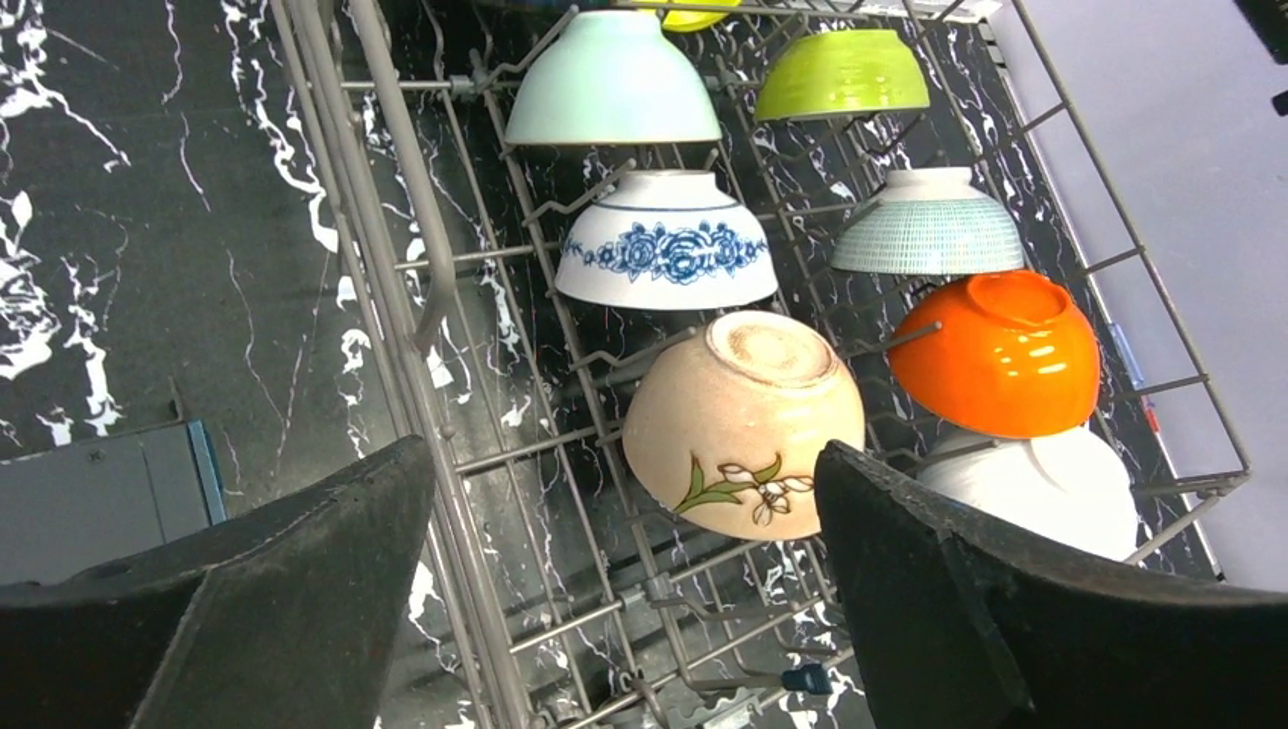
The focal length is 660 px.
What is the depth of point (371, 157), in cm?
36.6
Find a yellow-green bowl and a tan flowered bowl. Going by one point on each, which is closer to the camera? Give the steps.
Yellow-green bowl: at (846, 72), depth: about 39.7 cm
Tan flowered bowl: at (745, 401), depth: about 27.2 cm
Comparison: 27.2 < 39.7
Closer to the camera: tan flowered bowl
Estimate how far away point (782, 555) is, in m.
0.422
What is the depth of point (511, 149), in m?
0.392
